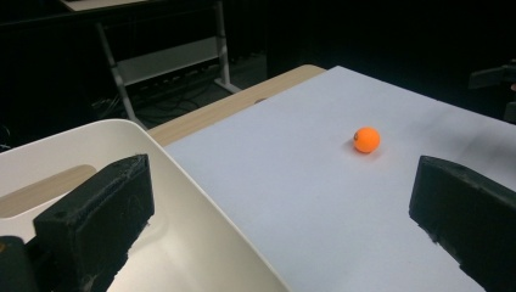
Sliding the wooden strip at column 40, row 191 straight sideways out of the frame, which way is the longer trip, right or left? -> right
Which side of the wooden strip at column 40, row 191 is the orange ball at column 366, row 139 not on, right or left? -> left
If the photo is revealed on screen with an upward wipe, which of the wooden strip at column 40, row 191 or the orange ball at column 366, row 139 shows up first? -> the wooden strip
Which way should the wrist camera pan, right or left, to push the orange ball at column 366, row 139 out of the image soonest? -> left
